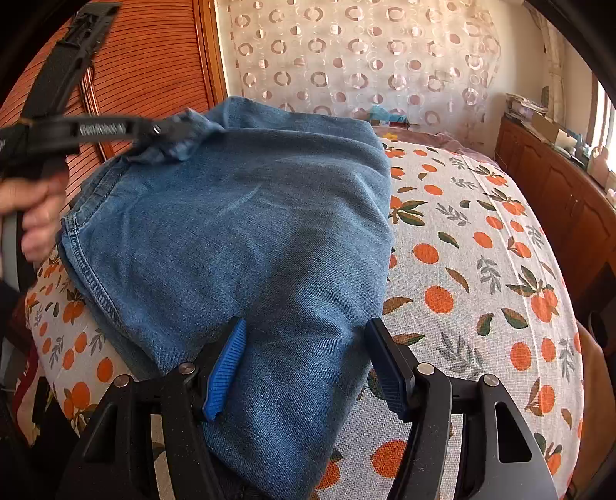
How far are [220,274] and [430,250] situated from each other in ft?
0.481

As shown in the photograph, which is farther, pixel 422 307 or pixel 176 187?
pixel 176 187

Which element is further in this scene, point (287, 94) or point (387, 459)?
point (287, 94)

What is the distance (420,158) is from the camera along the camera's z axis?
0.272 metres

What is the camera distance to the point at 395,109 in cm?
156.4

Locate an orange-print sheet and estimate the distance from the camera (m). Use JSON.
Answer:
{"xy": [480, 269], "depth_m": 0.148}

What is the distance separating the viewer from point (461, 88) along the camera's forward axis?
119.2cm

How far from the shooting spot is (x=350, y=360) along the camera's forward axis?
100 millimetres

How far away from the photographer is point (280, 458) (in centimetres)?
6.8

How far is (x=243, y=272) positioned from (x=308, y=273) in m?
0.038

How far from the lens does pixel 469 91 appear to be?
1170mm

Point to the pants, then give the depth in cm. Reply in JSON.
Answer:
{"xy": [250, 215], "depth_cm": 15.9}

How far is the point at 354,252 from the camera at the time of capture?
0.130 metres

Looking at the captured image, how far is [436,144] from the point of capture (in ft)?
3.471

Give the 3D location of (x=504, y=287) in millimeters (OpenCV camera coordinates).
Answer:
(147, 18, 134)

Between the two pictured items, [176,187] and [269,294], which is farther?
[176,187]

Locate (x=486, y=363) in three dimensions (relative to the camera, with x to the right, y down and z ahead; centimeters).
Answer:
(10.5, 5.8, 10.3)

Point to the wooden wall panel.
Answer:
(145,69)

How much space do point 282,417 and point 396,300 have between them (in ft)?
0.312

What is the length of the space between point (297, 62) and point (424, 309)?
211.4 cm
